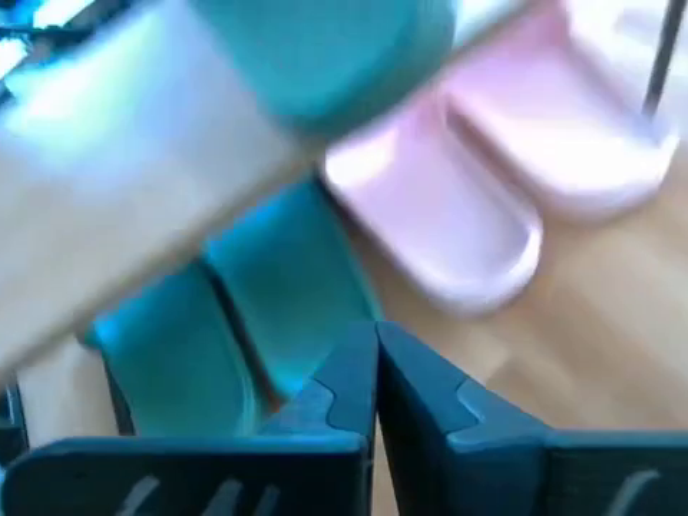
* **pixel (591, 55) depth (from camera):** 30.7cm
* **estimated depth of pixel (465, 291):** 25.9cm
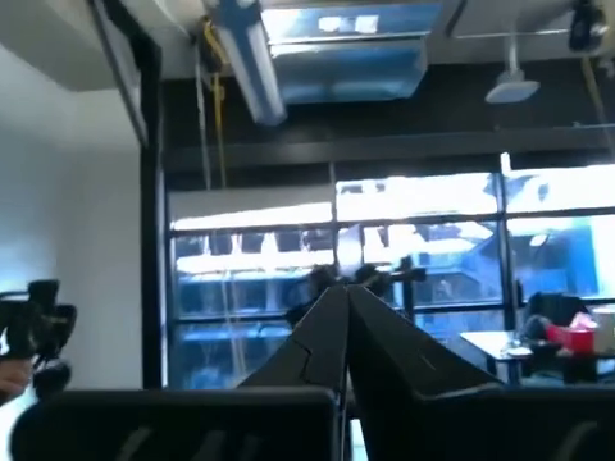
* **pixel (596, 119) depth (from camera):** 380.0cm
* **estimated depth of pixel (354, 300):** 9.4cm
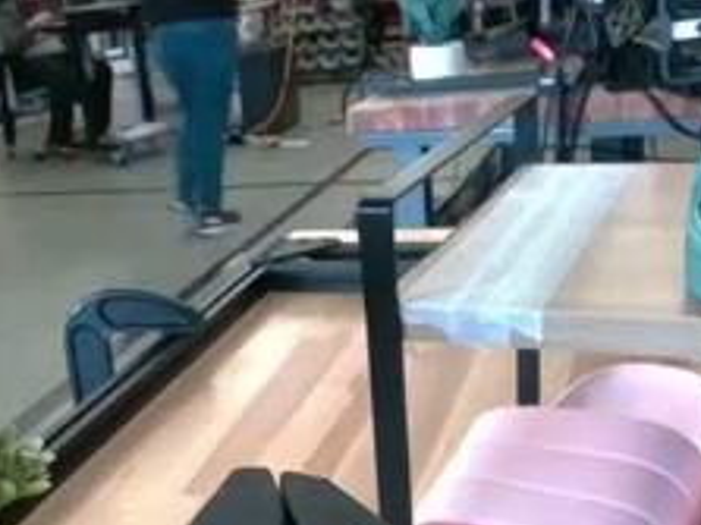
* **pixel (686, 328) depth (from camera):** 27.7cm
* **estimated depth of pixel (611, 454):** 40.2cm
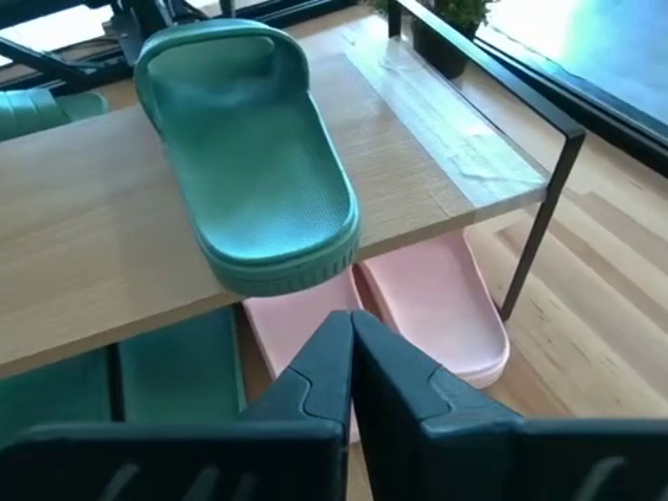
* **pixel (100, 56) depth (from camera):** 68.7cm
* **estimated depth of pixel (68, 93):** 63.4cm
